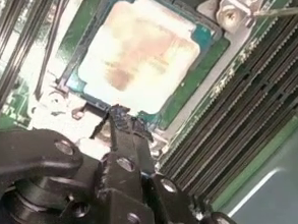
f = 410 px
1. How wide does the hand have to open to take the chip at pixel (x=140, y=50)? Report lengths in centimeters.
4.3 cm
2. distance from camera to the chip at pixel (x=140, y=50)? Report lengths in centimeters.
17.3 cm
